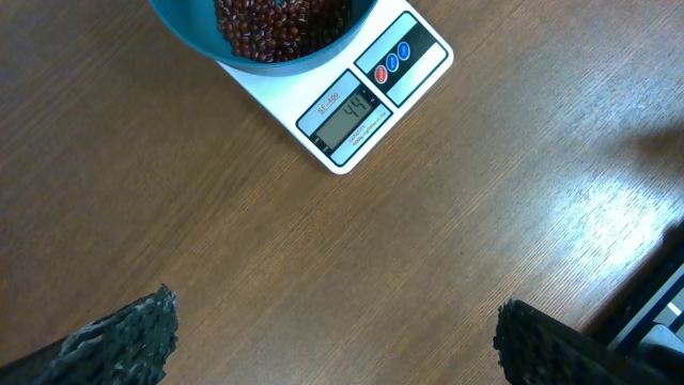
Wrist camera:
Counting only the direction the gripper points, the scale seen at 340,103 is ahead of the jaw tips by 234 mm.
